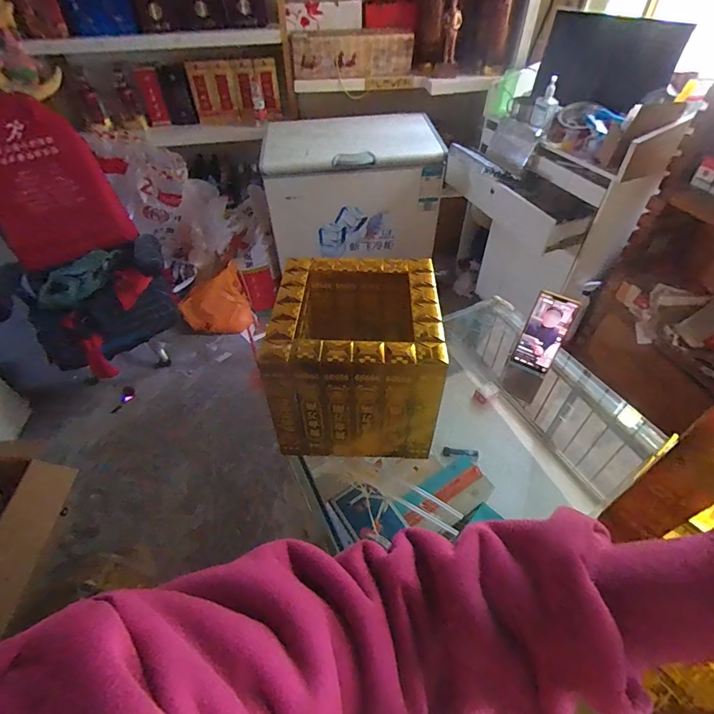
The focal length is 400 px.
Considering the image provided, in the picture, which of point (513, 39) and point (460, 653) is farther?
point (513, 39)

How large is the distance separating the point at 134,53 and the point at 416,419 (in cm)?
174.3

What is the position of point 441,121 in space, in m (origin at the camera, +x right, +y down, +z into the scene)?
(0.418, -1.160, 1.981)

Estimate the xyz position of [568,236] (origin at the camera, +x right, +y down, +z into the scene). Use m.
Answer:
(0.741, -0.422, 1.404)

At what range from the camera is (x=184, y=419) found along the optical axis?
62.73 inches

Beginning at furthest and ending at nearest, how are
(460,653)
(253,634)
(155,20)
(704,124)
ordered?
1. (155,20)
2. (704,124)
3. (460,653)
4. (253,634)

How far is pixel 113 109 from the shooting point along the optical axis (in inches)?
63.92

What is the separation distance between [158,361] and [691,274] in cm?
207.5

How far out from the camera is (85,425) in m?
1.576

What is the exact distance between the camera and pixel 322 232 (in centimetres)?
173.2

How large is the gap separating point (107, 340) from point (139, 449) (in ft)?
1.444

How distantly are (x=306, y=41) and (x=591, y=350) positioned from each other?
1.696m

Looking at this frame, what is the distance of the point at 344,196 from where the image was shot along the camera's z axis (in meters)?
1.645

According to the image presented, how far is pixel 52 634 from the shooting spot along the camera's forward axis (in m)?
0.170

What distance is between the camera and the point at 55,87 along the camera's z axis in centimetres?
154.9

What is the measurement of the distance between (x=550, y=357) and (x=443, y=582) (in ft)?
2.020

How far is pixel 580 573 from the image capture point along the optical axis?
20.7 cm

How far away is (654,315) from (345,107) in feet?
5.016

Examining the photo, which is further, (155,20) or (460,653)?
(155,20)

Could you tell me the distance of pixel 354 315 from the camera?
26.87 inches

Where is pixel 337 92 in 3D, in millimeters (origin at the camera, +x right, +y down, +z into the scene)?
(-86, -1155, 1751)

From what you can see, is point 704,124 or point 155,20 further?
point 155,20

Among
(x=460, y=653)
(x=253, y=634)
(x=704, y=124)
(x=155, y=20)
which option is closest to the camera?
(x=253, y=634)
